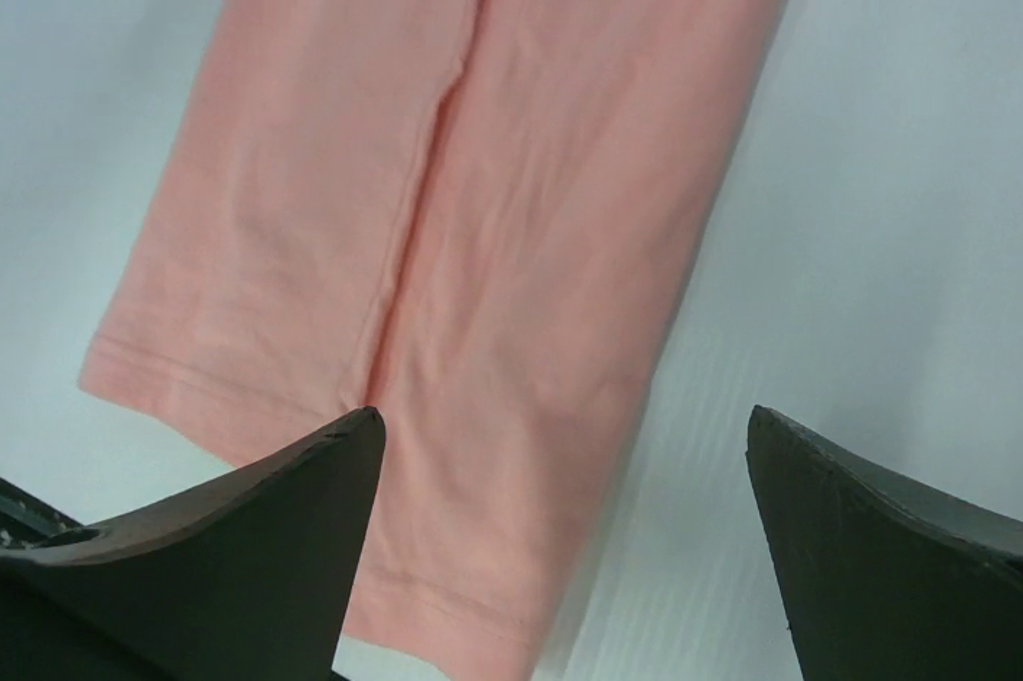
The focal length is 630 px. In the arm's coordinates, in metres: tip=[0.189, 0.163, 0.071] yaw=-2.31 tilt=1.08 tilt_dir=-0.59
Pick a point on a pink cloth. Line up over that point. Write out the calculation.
Pink cloth: pixel (416, 245)
Where the gripper would land: (615, 432)
Offset right in the image ≈ -0.074 m
Offset up in the image ≈ 0.069 m
Image right, in the arm's axes = (cos(yaw), sin(yaw)) = (cos(-2.31), sin(-2.31)) = (-0.674, -0.739)
Image up, in the arm's axes = (-sin(yaw), cos(yaw)) = (0.739, -0.674)
Move = offset right · image right + offset up · image up = -0.074 · (-0.674, -0.739) + 0.069 · (0.739, -0.674) = (0.101, 0.008) m
Target = tip + move = (0.189, 0.163) + (0.101, 0.008) = (0.290, 0.171) m
Distance to move = √(0.101² + 0.008²) = 0.101 m
Lined up already (within 0.02 m)? 0.101 ≥ 0.02, so no
